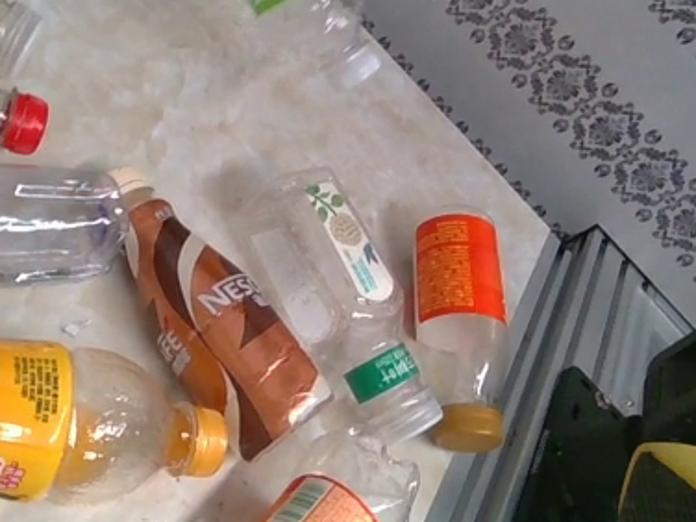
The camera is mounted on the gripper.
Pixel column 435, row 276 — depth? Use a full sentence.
Measured from the camera, pixel column 435, row 276 is 0.491 meters away.
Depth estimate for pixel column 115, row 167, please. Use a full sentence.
The z-distance from the camera to pixel column 115, row 167 is 0.410 meters.
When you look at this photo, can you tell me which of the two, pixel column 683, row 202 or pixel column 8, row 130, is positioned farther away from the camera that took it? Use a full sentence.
Of the pair pixel column 683, row 202 and pixel column 8, row 130, the one farther out is pixel column 683, row 202.
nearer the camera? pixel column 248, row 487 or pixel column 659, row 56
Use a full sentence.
For pixel column 248, row 487 versus pixel column 659, row 56, closer to the camera is pixel column 248, row 487.
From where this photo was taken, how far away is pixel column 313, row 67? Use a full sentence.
The estimated depth of pixel column 313, row 67 from the camera is 0.592 meters.
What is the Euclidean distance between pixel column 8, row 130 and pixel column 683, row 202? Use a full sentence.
The real-world distance between pixel column 8, row 130 and pixel column 683, row 202 is approximately 0.619 meters.
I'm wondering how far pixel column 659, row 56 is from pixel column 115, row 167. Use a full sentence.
The 3D distance between pixel column 115, row 167 and pixel column 659, row 56 comes to 0.498 meters.
